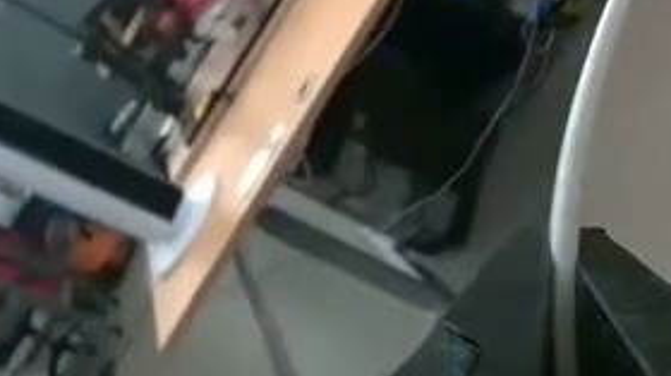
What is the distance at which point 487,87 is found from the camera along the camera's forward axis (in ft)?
8.568

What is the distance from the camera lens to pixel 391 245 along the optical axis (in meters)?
2.599

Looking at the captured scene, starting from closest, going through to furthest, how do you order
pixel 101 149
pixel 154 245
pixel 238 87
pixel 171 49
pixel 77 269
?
pixel 101 149 < pixel 154 245 < pixel 238 87 < pixel 171 49 < pixel 77 269

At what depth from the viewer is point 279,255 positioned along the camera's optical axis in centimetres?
378.0

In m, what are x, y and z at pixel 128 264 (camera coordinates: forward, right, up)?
(5.741, -1.381, -0.511)

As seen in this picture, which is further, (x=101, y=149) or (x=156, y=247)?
(x=156, y=247)

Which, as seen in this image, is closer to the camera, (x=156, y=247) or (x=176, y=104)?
(x=156, y=247)

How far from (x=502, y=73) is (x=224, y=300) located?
210.3 centimetres

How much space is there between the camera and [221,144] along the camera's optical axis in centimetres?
226.7

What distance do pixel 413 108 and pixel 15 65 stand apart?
1.662 meters

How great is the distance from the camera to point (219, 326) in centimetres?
401.9

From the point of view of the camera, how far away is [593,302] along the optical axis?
0.261 feet

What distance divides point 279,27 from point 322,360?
121.7cm

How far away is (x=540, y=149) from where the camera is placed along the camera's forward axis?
2.305 meters

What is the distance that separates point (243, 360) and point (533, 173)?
1.778 m

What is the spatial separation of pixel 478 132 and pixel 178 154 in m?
0.953

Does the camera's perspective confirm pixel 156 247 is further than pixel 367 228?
No

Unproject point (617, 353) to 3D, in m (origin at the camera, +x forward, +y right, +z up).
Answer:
(0.072, 0.027, -0.016)

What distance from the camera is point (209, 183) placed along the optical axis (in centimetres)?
217.2

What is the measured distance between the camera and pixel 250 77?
93.84 inches

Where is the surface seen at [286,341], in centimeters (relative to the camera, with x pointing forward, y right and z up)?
(325.2, -17.9, -60.7)

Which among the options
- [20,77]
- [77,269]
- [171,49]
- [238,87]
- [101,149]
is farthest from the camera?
[77,269]

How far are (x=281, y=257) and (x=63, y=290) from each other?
211.2 cm
